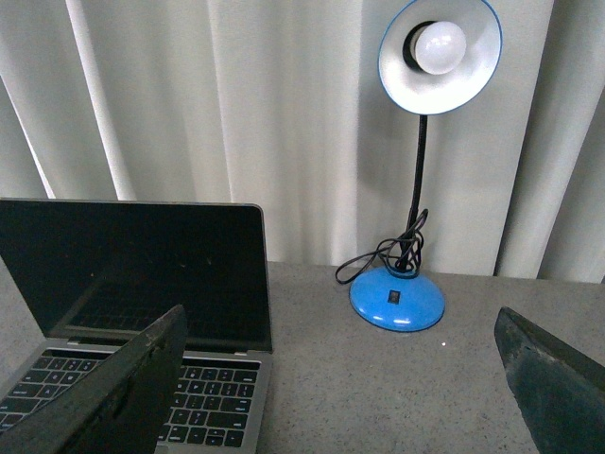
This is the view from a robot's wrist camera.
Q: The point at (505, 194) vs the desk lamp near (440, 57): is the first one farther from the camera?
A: yes
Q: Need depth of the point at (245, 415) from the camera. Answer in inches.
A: 15.3
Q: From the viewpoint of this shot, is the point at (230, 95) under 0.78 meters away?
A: yes
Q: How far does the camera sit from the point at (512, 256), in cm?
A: 59.8
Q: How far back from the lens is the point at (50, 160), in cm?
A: 59.7
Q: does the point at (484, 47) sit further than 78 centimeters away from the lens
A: no
